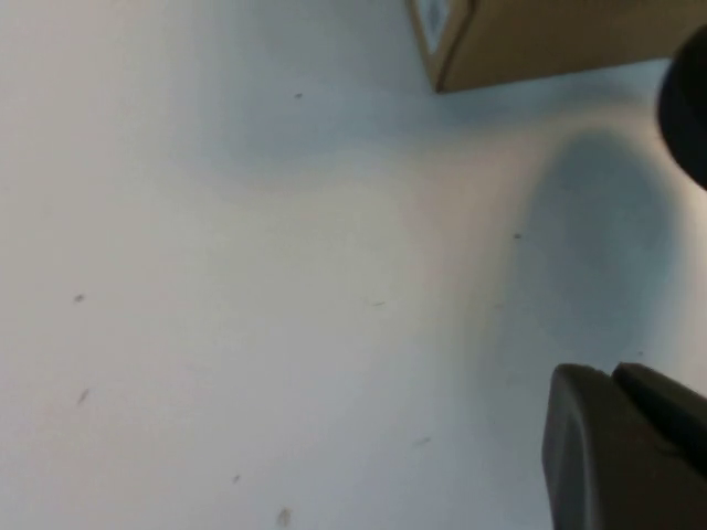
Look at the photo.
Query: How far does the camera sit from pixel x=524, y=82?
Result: Approx. 42.8 cm
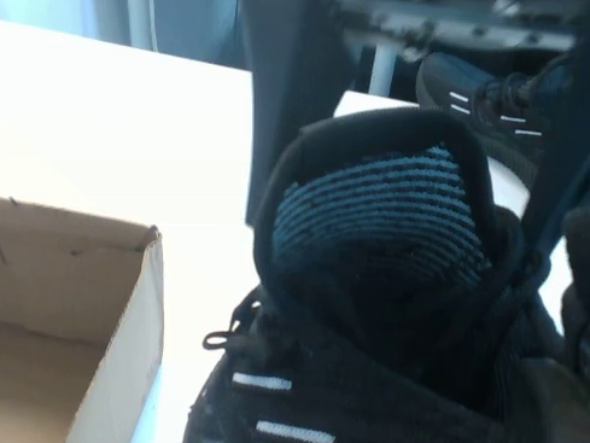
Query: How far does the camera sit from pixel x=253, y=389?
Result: Approx. 14.8 cm
